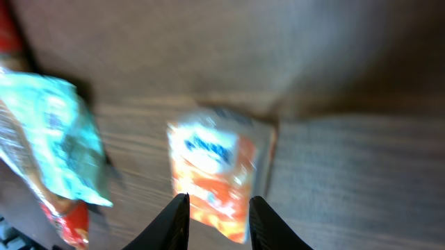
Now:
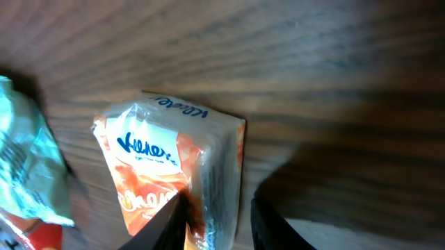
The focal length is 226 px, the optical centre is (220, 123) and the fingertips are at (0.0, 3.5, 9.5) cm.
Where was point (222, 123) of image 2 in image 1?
[261, 130]
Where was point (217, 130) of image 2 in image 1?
[262, 135]
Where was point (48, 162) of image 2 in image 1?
[91, 152]
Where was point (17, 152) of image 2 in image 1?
[72, 144]
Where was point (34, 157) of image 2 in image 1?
[82, 148]
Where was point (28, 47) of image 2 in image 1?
[91, 60]
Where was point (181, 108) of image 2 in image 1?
[235, 119]
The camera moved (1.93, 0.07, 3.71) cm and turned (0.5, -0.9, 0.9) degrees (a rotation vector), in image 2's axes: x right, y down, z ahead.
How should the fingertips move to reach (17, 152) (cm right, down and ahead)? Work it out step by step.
In image 1: (72, 144)
Lens distortion: small
With the camera's turn undone = (72, 144) rotated by (-0.5, 0.9, -0.9) degrees = (77, 148)
Disparity in x = 77 - 17 = 60 px
Pixels from centre = 77 - 220 = -143 px
Depth = (focal length * move right - pixels from centre * move ahead) / disparity = (226 * 1.93 - (-143) * 3.71) / 60 = (436.18 - (-530.53)) / 60 = 966.71 / 60 = 16.1 cm
Right of the camera ~ -14.7 cm
Down from the camera ~ 2.1 cm
From the fingertips = (right, down, depth) - fingertips = (-14.7, 2.1, 16.1) - (0.0, 3.5, 9.5) = (-14.7, -1.4, 6.6) cm
Between the fingers? no
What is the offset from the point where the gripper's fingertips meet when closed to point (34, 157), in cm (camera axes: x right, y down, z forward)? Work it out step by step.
In image 1: (82, 148)
Lens distortion: small
With the camera's turn undone = (82, 148) rotated by (-0.5, 0.9, -0.9) degrees = (87, 152)
Disparity in x = 87 - 34 = 53 px
Pixels from centre = 87 - 220 = -133 px
Depth = (focal length * move right - pixels from centre * move ahead) / disparity = (226 * 1.93 - (-133) * 3.71) / 53 = (436.18 - (-493.43)) / 53 = 929.61 / 53 = 17.5 cm
Right of the camera ~ -14.6 cm
Down from the camera ~ 2.6 cm
From the fingertips = (right, down, depth) - fingertips = (-14.6, 2.6, 17.5) - (0.0, 3.5, 9.5) = (-14.6, -0.9, 8.0) cm
Between the fingers? no
